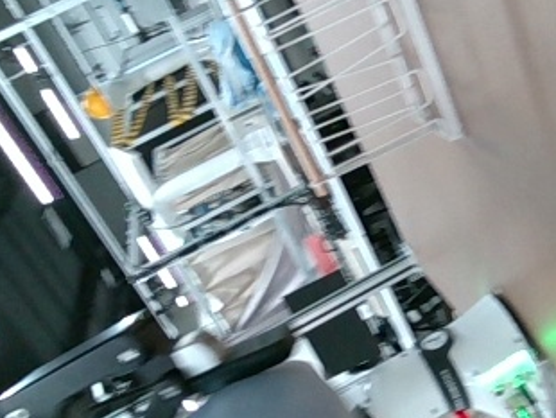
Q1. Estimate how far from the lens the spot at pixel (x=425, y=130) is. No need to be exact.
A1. Looks like 90 centimetres.

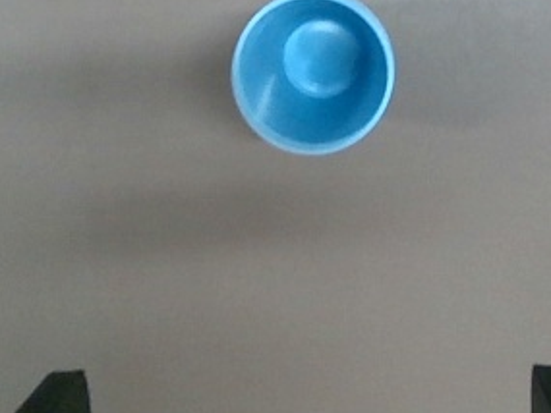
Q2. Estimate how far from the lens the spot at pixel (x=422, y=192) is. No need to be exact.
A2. Looks like 47 centimetres.

